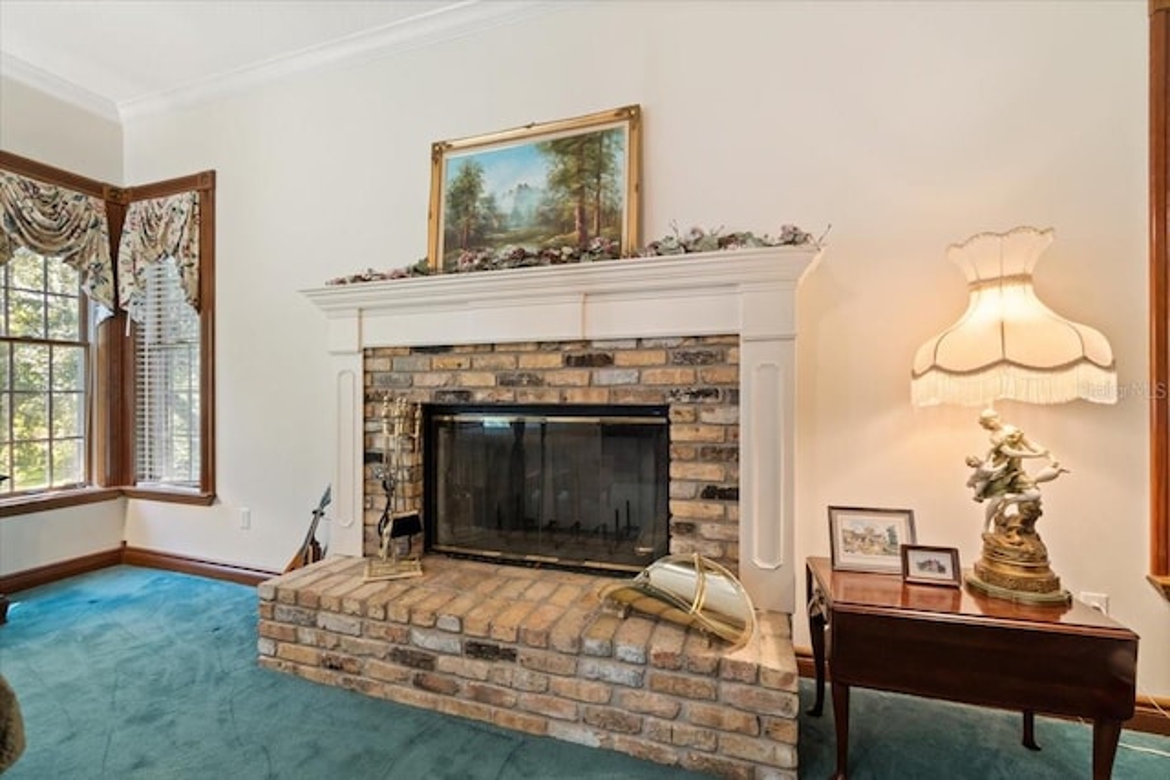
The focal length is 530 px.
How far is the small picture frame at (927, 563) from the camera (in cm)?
166.3
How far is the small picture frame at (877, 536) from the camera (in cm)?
179.4
